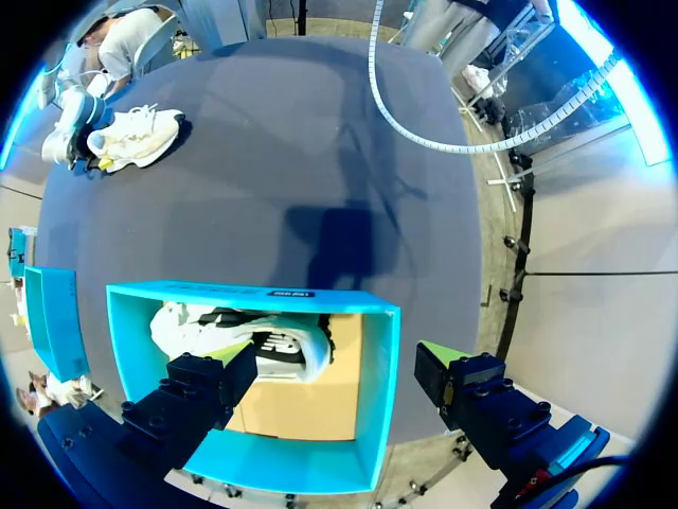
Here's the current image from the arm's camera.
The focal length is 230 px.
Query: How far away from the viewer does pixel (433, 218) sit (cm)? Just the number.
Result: 37
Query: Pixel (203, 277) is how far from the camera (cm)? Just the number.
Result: 33
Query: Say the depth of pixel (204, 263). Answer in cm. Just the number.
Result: 33
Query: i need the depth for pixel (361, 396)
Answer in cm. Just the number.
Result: 32
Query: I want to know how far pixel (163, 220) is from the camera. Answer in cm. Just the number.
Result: 32
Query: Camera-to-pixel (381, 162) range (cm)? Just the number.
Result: 36
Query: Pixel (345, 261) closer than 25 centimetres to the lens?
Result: no
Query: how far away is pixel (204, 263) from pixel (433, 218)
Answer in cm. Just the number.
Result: 40
